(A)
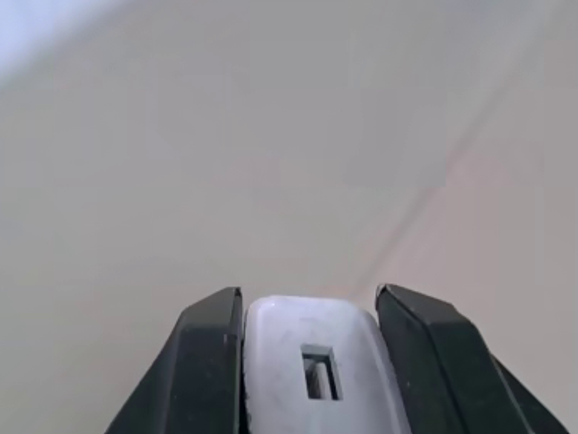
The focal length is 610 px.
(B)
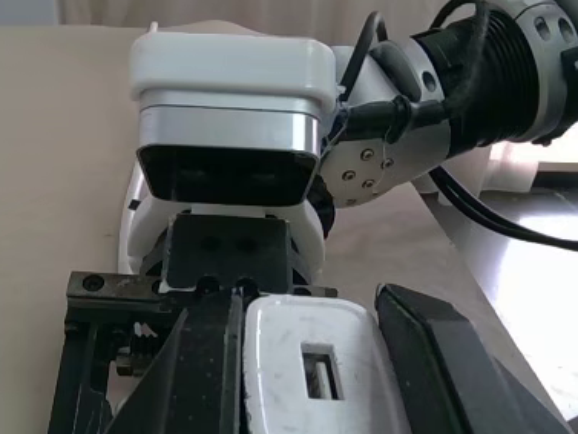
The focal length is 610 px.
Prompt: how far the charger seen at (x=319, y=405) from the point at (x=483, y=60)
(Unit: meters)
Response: 0.226

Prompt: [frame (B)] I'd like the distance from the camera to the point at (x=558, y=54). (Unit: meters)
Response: 0.268

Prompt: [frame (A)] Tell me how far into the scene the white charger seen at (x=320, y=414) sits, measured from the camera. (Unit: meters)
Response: 0.074

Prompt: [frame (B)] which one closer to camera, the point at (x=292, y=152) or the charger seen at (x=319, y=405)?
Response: charger seen at (x=319, y=405)

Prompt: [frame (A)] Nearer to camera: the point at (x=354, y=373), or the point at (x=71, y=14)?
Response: point at (x=354, y=373)

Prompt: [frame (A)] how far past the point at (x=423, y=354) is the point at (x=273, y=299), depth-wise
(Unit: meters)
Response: 0.020

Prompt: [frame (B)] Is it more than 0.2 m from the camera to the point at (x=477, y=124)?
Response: Yes

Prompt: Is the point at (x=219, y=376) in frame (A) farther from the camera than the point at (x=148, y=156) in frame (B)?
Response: No

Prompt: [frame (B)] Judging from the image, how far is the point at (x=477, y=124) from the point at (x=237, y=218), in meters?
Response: 0.147

